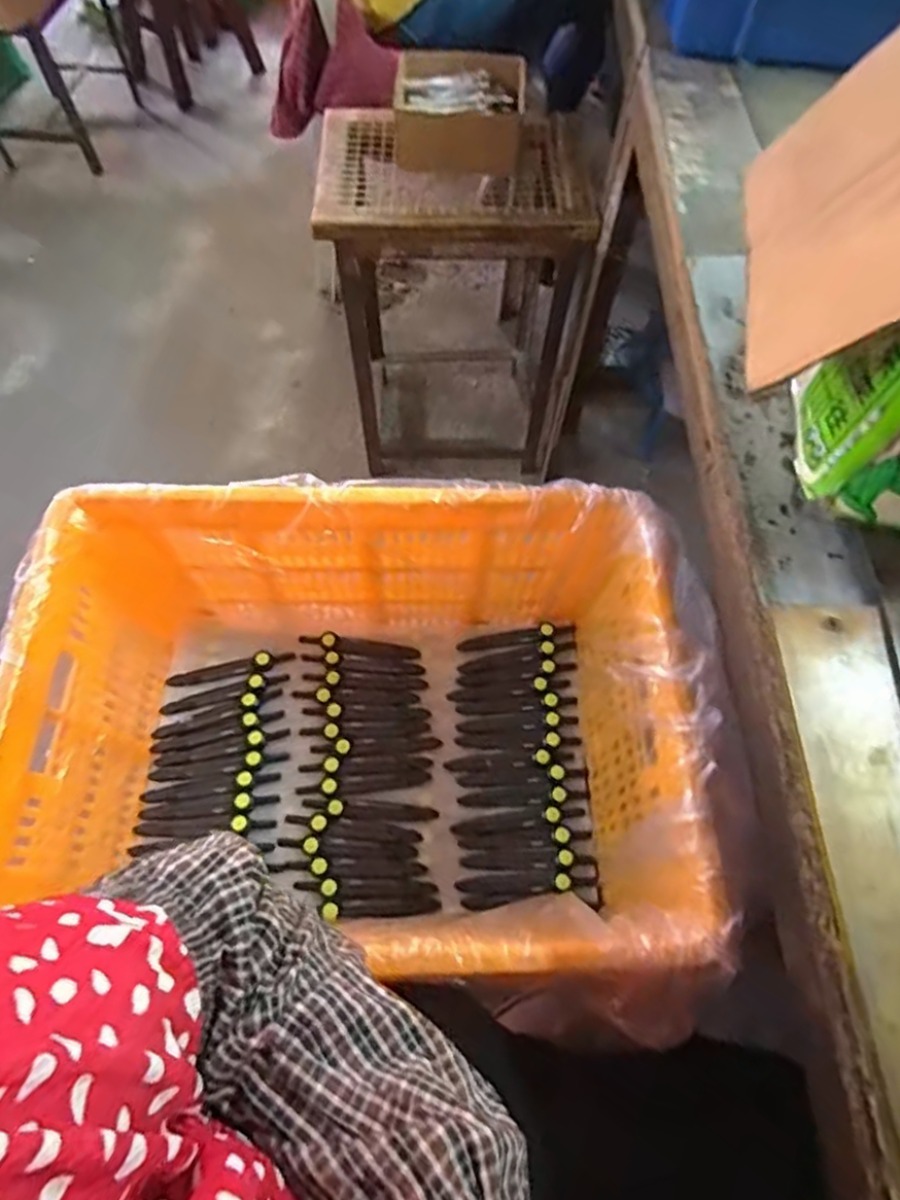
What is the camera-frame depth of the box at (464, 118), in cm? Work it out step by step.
Edge pixels: (393, 114), (524, 114)
Physical span across the line of sight ≈ 16.0 cm
Apparent span = 524 − 393 = 131 px
Focal length ≈ 620 px
Distance = focal length × physical span ÷ apparent span = 620 × 16.0 ÷ 131 = 75.7 cm
